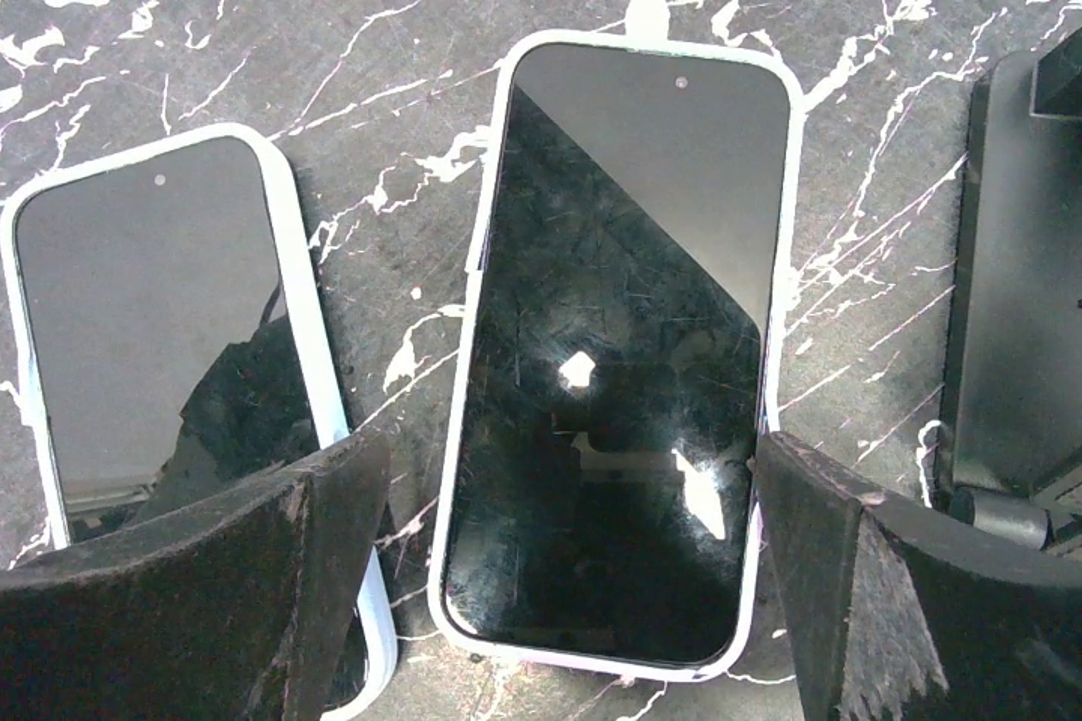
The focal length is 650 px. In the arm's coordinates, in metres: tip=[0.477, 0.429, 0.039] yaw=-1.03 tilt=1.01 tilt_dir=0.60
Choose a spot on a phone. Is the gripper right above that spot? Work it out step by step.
Phone: pixel (595, 556)
Going straight down, the gripper lands at: (572, 444)
Offset right in the image ≈ 0.006 m
Offset up in the image ≈ -0.026 m
Image right, in the arm's axes = (cos(yaw), sin(yaw)) = (cos(-1.03), sin(-1.03)) = (0.515, -0.857)
Image up, in the arm's axes = (-sin(yaw), cos(yaw)) = (0.857, 0.515)
Move = offset right × image right + offset up × image up = 0.006 × (0.515, -0.857) + (-0.026) × (0.857, 0.515) = (-0.019, -0.019) m
Target = tip + move = (0.477, 0.429) + (-0.019, -0.019) = (0.458, 0.410) m
Length of the move = √((-0.019)² + (-0.019)²) = 0.027 m
Lined up (within 0.02 m)? 0.027 ≥ 0.02, so no
